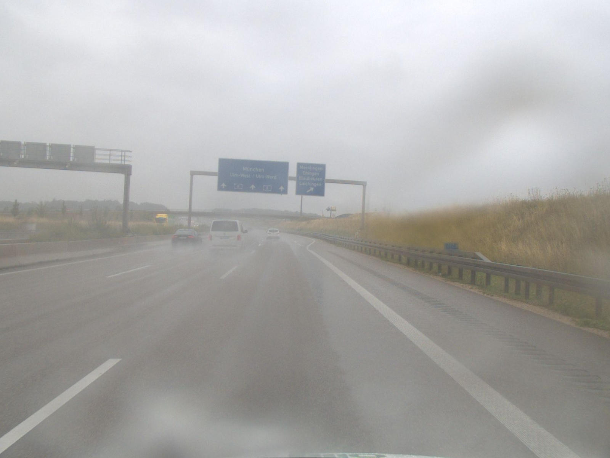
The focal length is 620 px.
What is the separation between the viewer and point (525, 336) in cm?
902

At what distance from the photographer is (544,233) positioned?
79.3ft

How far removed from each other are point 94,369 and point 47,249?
22.1 m

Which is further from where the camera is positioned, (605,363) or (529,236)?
(529,236)

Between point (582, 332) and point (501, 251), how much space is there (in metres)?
15.8

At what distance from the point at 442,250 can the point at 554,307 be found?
1247cm

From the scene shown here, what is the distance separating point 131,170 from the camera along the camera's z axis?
44.7 meters

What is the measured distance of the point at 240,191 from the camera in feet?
261

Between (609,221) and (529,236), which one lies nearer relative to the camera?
(609,221)

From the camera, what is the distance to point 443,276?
20901 millimetres

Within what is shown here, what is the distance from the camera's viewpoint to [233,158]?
261 feet

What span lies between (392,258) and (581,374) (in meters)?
24.7

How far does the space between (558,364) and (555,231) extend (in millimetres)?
17670

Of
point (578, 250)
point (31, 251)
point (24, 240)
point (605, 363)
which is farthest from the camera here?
point (24, 240)

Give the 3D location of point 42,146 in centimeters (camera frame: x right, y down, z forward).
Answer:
(-1904, -567, 4451)

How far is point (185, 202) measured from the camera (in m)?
78.8

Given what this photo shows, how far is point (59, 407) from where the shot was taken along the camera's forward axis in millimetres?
5268

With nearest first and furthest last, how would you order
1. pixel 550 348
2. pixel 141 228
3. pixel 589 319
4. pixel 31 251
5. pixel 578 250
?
pixel 550 348, pixel 589 319, pixel 578 250, pixel 31 251, pixel 141 228

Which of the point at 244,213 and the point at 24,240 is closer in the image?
the point at 24,240

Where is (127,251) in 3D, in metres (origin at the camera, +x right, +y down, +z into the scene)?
(-22.81, 2.77, 78.89)

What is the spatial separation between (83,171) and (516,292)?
35.9m

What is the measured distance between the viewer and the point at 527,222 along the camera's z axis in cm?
2753

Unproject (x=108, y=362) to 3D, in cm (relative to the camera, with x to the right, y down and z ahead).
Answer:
(-221, 142, 693)
